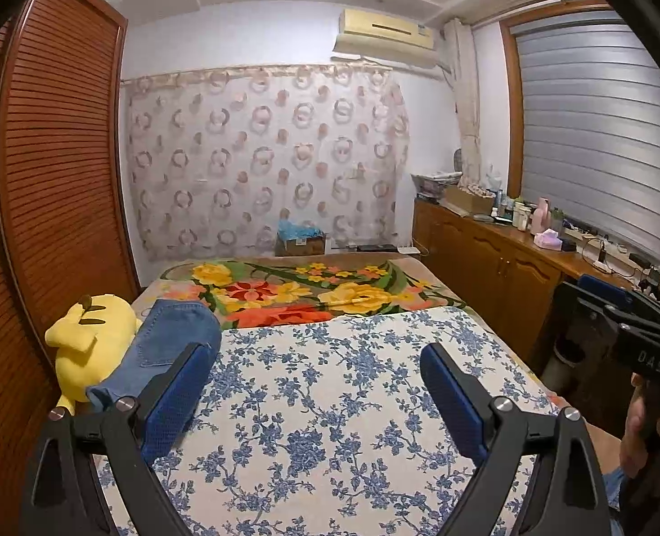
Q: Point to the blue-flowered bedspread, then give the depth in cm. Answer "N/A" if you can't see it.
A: <321, 420>, 31.7 centimeters
